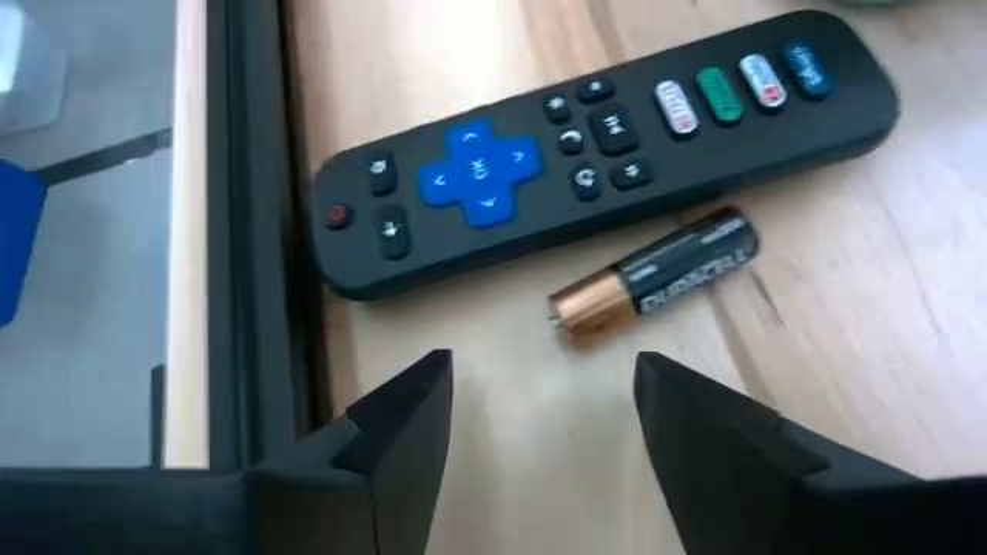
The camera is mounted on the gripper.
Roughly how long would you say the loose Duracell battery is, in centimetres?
It measures roughly 4.8 cm.
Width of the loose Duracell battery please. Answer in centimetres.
1.3 cm
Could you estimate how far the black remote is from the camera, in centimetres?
It's roughly 11.3 cm from the lens.
